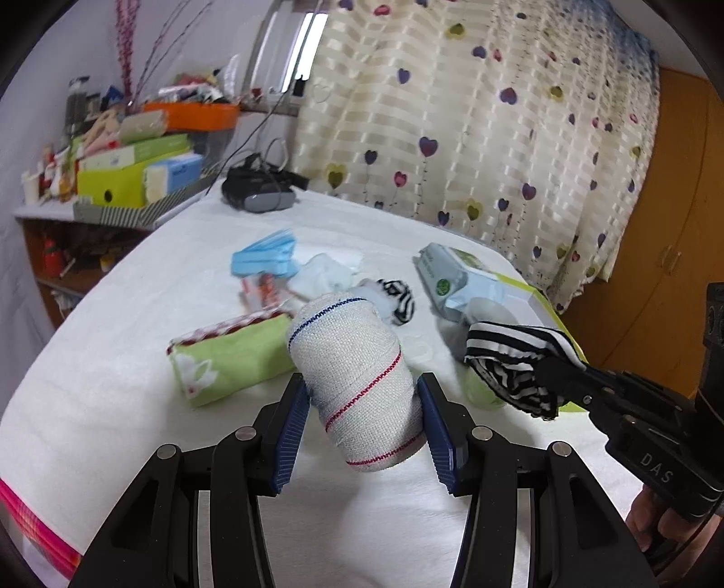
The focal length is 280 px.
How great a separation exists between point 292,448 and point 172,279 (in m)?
0.28

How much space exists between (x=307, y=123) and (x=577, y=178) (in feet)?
3.15

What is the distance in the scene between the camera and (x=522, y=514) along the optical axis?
15.8 centimetres

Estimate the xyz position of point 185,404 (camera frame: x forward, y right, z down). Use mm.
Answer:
(169, -131, 73)

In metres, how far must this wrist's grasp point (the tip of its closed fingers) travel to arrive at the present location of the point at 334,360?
0.03

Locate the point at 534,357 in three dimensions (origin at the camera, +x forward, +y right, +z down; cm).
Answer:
(13.5, 9.8, 2.8)

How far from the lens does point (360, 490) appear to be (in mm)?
161

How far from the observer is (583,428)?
0.25 m

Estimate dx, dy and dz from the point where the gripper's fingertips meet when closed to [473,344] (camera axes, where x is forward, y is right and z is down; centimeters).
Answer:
(2.8, 6.8, -1.2)

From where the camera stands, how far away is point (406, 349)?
0.959 ft

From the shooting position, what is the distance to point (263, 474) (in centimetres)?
6.4

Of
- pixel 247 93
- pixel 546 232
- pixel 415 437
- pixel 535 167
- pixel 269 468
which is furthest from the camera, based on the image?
pixel 546 232

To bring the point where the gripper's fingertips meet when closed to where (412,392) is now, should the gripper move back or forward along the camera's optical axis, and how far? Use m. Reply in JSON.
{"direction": "back", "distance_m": 0.023}

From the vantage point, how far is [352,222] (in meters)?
0.54

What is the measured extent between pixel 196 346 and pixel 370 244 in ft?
1.17

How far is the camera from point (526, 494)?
17.3 centimetres

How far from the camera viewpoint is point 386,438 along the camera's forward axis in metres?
0.10

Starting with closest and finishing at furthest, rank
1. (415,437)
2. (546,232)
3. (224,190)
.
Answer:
(415,437) < (224,190) < (546,232)

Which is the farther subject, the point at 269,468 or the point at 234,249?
the point at 234,249

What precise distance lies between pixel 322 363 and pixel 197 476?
6.2 centimetres

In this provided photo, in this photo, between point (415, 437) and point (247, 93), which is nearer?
point (415, 437)

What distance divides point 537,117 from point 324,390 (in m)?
1.02

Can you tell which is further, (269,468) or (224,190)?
(224,190)

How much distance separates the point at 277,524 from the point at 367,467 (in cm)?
9.4

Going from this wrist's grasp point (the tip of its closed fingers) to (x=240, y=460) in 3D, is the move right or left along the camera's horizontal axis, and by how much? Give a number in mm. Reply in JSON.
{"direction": "left", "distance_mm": 33}

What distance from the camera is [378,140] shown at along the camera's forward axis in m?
0.68

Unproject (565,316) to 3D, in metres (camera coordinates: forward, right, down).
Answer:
(1.030, 0.938, 0.043)
